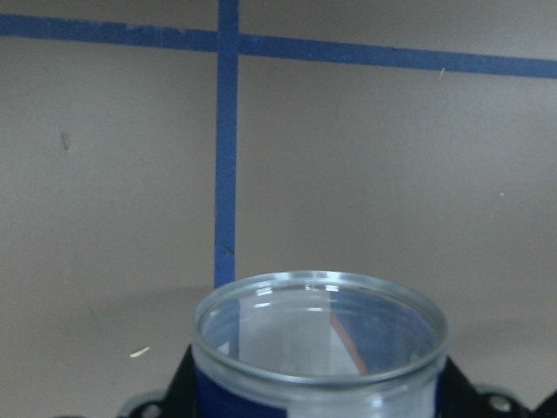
Measured from the camera, pixel 442,178 is 21.1 centimeters away.
When pixel 34,326 and pixel 544,251 are compared by camera distance, the farther is pixel 544,251.
Checking pixel 231,369 against pixel 332,55, the one with less depth is pixel 231,369.
Measured point to point, pixel 34,326 and pixel 231,369 are 10.3 centimeters apart.
The estimated depth of pixel 266,25 from the camera is 19.1 centimeters.
Pixel 67,396 appears at a camera distance of 18.5 centimeters.
